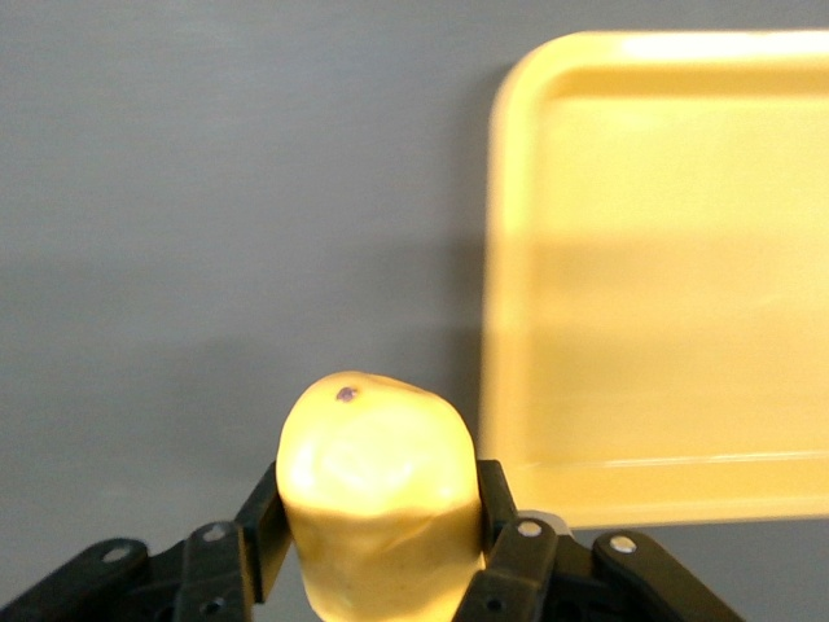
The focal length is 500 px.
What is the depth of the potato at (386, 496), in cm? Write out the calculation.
Actual size ≈ 5.4 cm
Endpoints: (280, 496), (479, 496)
Apparent size = 479 − 280 = 199 px
Distance = focal length × actual size ÷ apparent size = 500 × 5.4 ÷ 199 = 13.6 cm
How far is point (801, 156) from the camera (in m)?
0.26
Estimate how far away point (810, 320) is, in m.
0.29
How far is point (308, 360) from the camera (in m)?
0.28
